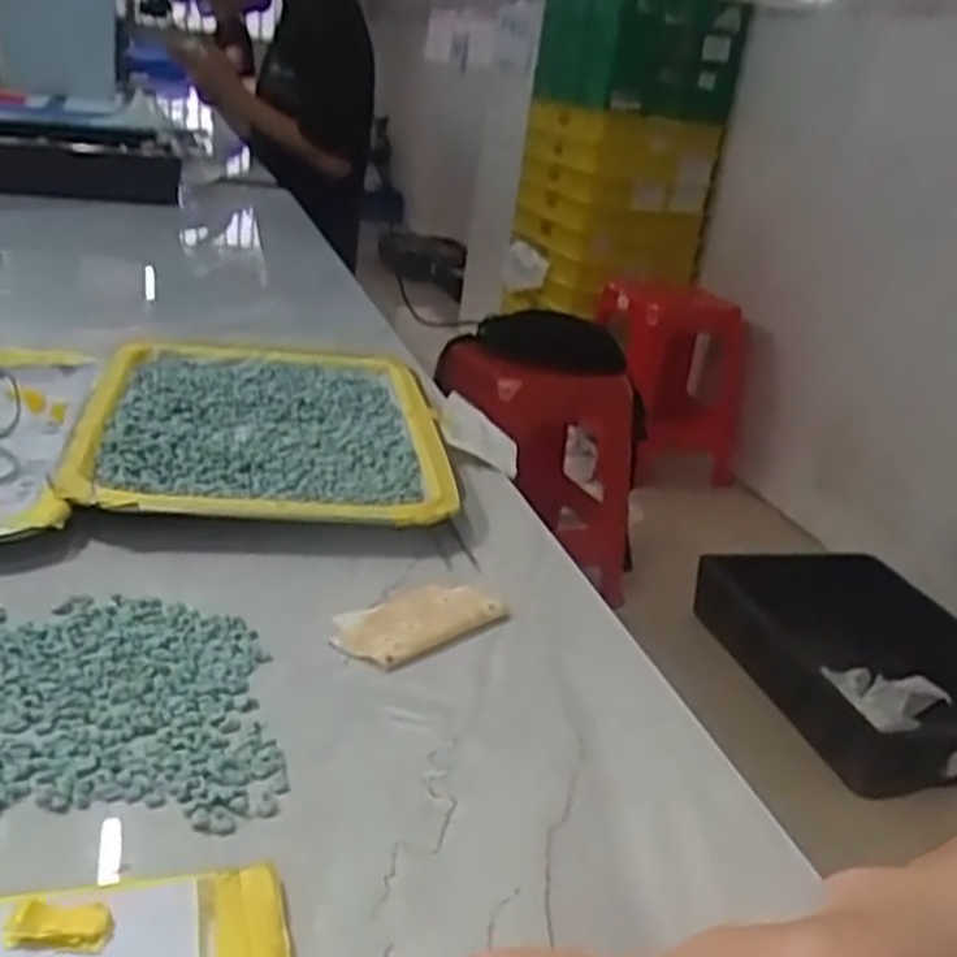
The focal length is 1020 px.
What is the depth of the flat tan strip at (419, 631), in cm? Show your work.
Endpoints: (342, 651), (493, 596)
Physical size ≈ 6.4 cm
Apparent size = √((493 − 342)² + (651 − 596)²) = 161 px
Depth = focal length × physical size ÷ apparent size = 1020 × 6.4 ÷ 161 = 40.5 cm
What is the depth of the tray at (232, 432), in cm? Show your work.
Endpoints: (59, 462), (459, 485)
Physical size ≈ 22.3 cm
Apparent size = √((459 − 59)² + (485 − 462)²) = 401 px
Depth = focal length × physical size ÷ apparent size = 1020 × 22.3 ÷ 401 = 56.7 cm
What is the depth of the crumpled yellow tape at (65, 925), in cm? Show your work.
Endpoints: (5, 922), (113, 928)
Physical size ≈ 2.7 cm
Apparent size = √((113 − 5)² + (928 − 922)²) = 108 px
Depth = focal length × physical size ÷ apparent size = 1020 × 2.7 ÷ 108 = 25.5 cm
